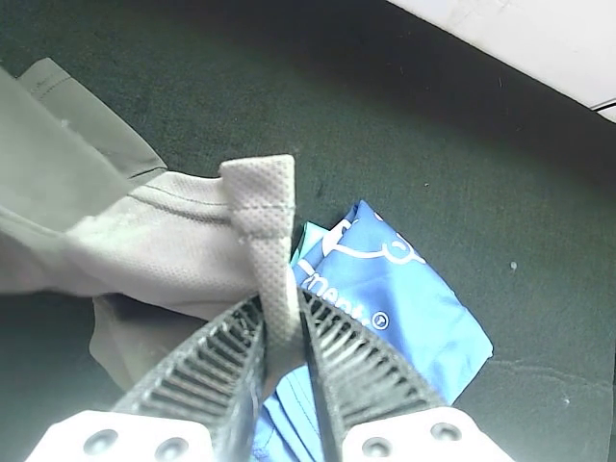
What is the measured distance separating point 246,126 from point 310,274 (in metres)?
0.13

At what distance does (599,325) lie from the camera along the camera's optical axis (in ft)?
1.57

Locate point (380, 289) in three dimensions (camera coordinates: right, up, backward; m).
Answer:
(0.059, -0.049, -0.335)

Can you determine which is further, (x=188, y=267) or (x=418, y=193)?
(x=418, y=193)

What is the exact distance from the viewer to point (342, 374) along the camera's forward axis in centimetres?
9.4

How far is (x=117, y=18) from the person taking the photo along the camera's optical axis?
336 mm

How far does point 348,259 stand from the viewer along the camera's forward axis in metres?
0.34

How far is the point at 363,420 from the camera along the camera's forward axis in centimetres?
8.2

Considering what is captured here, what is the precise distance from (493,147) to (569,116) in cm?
13.0

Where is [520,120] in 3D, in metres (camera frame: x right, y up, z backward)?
(0.235, 0.115, -0.478)

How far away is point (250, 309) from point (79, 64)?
0.940 ft

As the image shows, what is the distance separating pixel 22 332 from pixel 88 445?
252mm

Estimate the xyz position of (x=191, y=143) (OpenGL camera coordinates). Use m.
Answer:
(-0.088, 0.064, -0.341)

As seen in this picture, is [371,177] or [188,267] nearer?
[188,267]

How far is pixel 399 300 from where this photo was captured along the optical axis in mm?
334

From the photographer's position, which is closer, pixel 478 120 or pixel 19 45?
pixel 19 45

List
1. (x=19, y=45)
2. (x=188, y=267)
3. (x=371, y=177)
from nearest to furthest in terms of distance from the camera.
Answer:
(x=188, y=267), (x=19, y=45), (x=371, y=177)

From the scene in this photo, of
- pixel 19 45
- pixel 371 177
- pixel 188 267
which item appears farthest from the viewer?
pixel 371 177

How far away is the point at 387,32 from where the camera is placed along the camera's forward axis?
43.0cm

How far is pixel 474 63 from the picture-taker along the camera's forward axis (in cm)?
46.6

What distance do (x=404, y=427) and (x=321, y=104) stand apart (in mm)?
346

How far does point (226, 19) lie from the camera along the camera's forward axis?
14.55 inches

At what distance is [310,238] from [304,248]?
1.1cm
